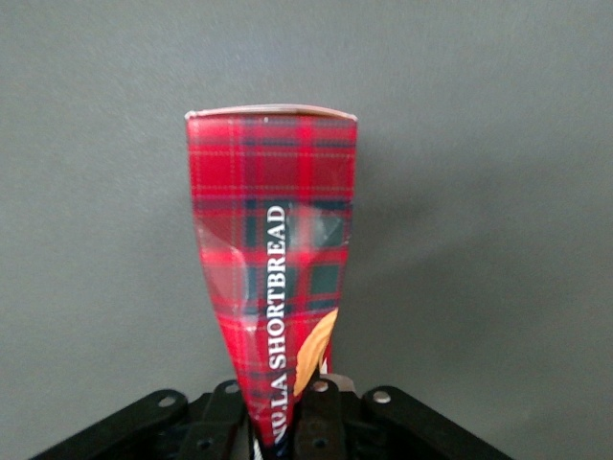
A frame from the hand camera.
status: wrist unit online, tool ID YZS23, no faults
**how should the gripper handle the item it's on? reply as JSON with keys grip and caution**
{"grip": "light, steady force", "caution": "thin carton can crush and the contents may break"}

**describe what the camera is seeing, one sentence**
A red tartan shortbread box is pinched between the black jaws of a gripper, in front of a plain grey surface.

**Do you think the spot at 11,318 or the spot at 34,24 is closer to the camera?**
The spot at 34,24.

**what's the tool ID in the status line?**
YZS23

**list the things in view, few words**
shortbread box, black gripper jaws, grey surface

